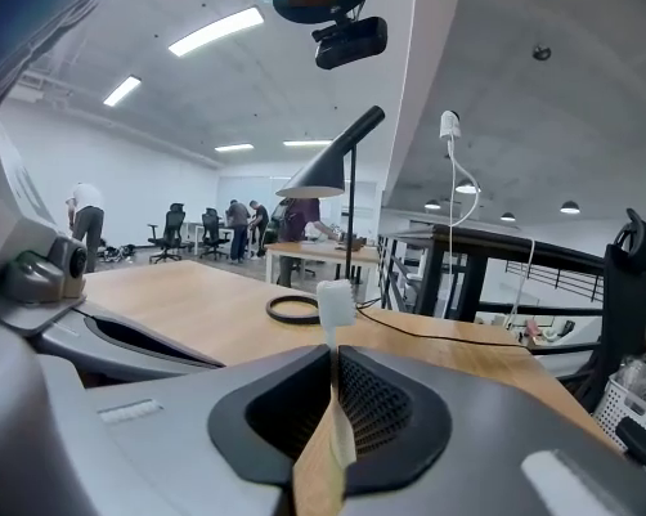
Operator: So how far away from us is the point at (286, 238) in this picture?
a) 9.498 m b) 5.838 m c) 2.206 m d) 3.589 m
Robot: c
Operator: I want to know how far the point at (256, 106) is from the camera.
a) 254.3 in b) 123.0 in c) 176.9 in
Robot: b
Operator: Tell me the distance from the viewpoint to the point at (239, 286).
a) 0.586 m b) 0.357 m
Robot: a
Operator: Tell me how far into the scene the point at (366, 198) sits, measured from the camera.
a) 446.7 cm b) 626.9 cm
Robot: a
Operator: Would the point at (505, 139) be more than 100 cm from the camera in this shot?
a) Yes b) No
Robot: a
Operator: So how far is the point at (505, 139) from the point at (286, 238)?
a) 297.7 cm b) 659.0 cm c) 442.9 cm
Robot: c
